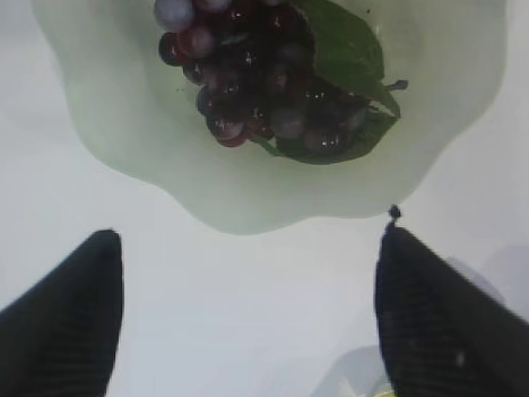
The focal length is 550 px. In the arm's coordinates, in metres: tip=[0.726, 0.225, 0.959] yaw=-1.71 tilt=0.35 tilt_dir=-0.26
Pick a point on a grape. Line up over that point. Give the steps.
Grape: at (250, 17)
Going straight down, the gripper lands at: (231, 178)
Offset right in the picture ≈ 0.008 m
Offset up in the picture ≈ 0.077 m
Picture right, in the arm's axes = (cos(yaw), sin(yaw)) = (cos(-1.71), sin(-1.71)) = (-0.139, -0.990)
Picture up, in the arm's axes = (-sin(yaw), cos(yaw)) = (0.990, -0.139)
Move = offset right × picture right + offset up × picture up = 0.008 × (-0.139, -0.990) + 0.077 × (0.990, -0.139) = (0.075, -0.019) m
Target = tip + move = (0.726, 0.225) + (0.075, -0.019) = (0.801, 0.206) m
Length of the move = √(0.075² + (-0.019)²) = 0.077 m
Lined up before moving (within 0.02 m)? 0.077 ≥ 0.02, so no
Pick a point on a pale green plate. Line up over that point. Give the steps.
Pale green plate: at (442, 5)
Going straight down, the gripper lands at: (231, 178)
Offset right in the picture ≈ 0.109 m
Offset up in the picture ≈ 0.089 m
Picture right, in the arm's axes = (cos(yaw), sin(yaw)) = (cos(-1.71), sin(-1.71)) = (-0.139, -0.990)
Picture up, in the arm's axes = (-sin(yaw), cos(yaw)) = (0.990, -0.139)
Move = offset right × picture right + offset up × picture up = 0.109 × (-0.139, -0.990) + 0.089 × (0.990, -0.139) = (0.073, -0.120) m
Target = tip + move = (0.726, 0.225) + (0.073, -0.120) = (0.799, 0.105) m
Length of the move = √(0.073² + (-0.120)²) = 0.140 m
Lined up before moving (within 0.02 m)? 0.140 ≥ 0.02, so no
